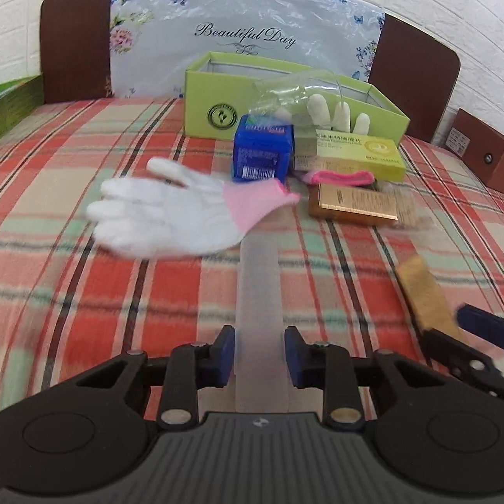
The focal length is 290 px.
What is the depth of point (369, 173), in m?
0.25
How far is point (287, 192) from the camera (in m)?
0.23
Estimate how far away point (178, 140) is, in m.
0.32
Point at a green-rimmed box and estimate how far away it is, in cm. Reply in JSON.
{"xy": [220, 81], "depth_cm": 26.9}
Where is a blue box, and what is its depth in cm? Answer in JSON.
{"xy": [263, 144], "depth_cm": 24.4}
